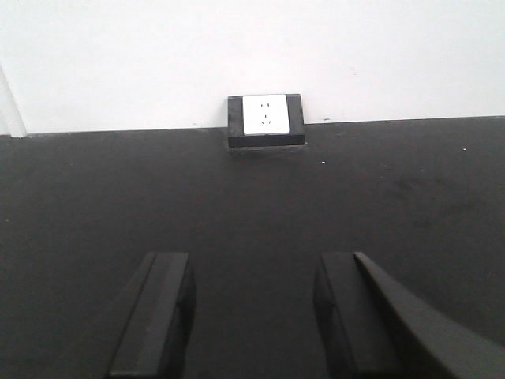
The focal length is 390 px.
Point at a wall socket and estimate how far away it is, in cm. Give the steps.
Position in the image: (265, 110)
Endpoints: (243, 115), (287, 114)
Apparent span = √((287 − 243)² + (115 − 114)²) = 44 px
Actual span ≈ 8.5 cm
Distance from the camera = focal length × actual span ÷ apparent span = 390 × 8.5 ÷ 44 = 75.3 cm
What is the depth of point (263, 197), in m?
0.61
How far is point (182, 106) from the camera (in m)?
0.79
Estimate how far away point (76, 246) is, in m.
0.53
